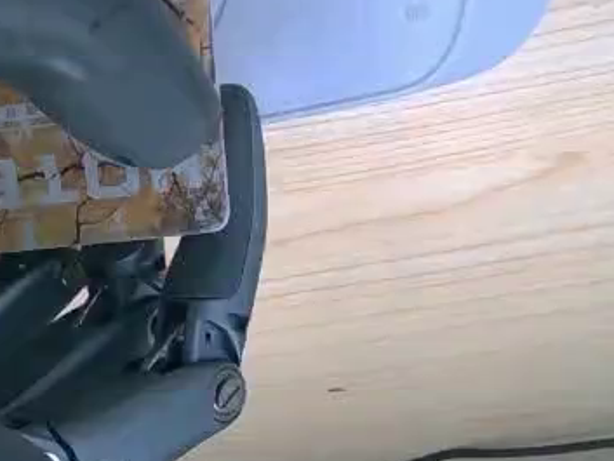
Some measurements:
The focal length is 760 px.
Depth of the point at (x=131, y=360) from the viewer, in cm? Approximately 12.7 cm.
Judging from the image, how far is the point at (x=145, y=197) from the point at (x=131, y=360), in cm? Around 2.9 cm, point to point.
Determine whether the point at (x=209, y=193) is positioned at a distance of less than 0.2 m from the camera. Yes.
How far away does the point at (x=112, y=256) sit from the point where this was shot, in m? Roughly 0.136 m.
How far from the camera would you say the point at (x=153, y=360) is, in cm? 12.7 cm.
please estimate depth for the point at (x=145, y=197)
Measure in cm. 12.3 cm.
